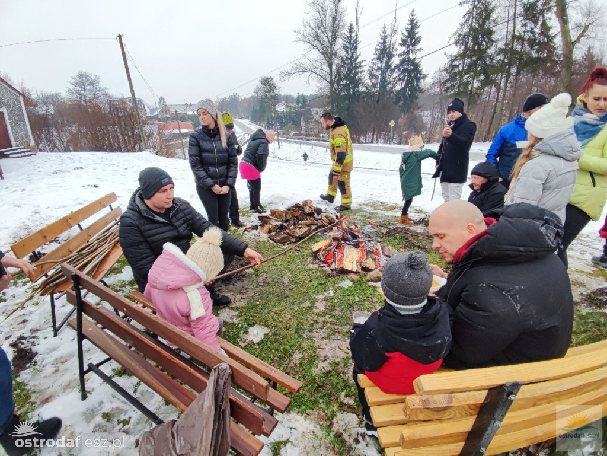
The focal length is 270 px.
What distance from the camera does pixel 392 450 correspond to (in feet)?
4.63

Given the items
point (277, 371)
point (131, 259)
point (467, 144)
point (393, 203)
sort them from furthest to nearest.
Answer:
1. point (393, 203)
2. point (467, 144)
3. point (131, 259)
4. point (277, 371)

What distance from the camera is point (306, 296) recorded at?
3627mm

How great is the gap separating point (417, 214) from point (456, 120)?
231cm

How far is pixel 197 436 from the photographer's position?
4.03 ft

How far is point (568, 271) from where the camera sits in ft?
13.3

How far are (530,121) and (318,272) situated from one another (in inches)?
118

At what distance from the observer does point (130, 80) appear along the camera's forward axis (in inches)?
633

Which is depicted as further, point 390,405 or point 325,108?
point 325,108

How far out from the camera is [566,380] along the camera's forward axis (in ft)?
4.15

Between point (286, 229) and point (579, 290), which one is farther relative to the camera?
point (286, 229)

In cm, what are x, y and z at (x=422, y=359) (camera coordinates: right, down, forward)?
(61, 67, 139)

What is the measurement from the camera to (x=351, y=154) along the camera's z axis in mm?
6676

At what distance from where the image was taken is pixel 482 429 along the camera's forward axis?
48.8 inches

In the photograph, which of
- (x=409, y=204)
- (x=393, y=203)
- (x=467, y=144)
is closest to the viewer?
(x=467, y=144)

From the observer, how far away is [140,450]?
1.37 meters

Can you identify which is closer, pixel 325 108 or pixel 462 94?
pixel 462 94

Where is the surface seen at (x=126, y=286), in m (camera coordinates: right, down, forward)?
(-2.49, 0.83, 3.86)

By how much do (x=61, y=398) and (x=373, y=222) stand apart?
5103 millimetres

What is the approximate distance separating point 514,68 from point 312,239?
23.4 metres

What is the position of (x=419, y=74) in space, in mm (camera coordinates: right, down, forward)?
(12797, -16953, 30281)

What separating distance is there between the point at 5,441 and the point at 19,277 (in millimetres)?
3106

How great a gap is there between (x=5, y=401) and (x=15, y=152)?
14.7m
